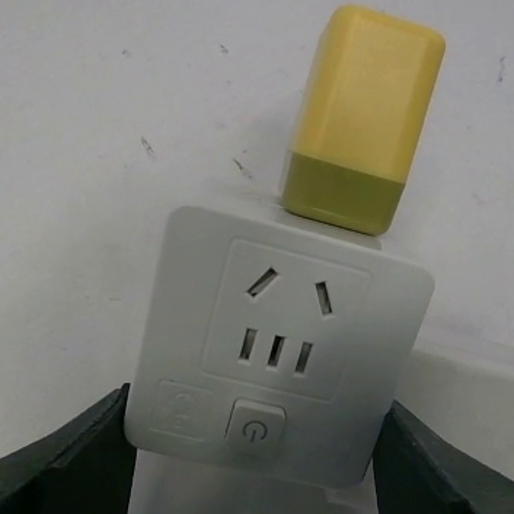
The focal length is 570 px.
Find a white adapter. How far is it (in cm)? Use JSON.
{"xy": [286, 318], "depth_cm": 11.9}
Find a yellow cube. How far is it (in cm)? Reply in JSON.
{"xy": [376, 66], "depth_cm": 11.7}
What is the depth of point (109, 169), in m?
0.207
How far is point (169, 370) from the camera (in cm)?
12.1
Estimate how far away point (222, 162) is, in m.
0.219
